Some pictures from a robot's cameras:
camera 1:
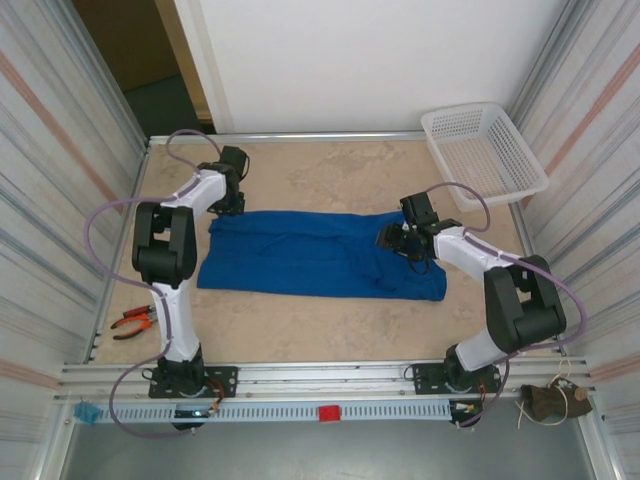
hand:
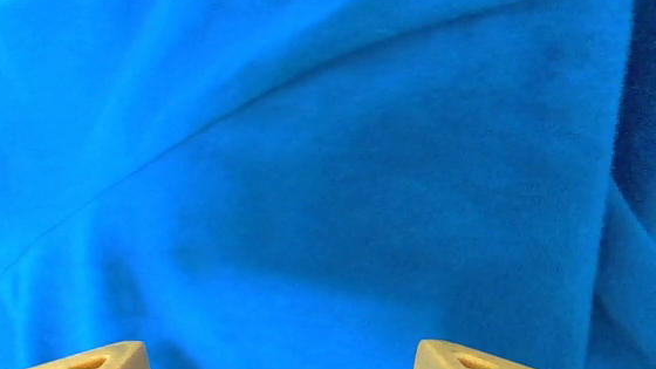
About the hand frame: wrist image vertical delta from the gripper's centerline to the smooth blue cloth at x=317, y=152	Up by 0.03 m
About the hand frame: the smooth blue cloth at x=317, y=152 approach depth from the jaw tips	0.05 m
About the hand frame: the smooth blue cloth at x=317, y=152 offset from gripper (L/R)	Right by 0.01 m
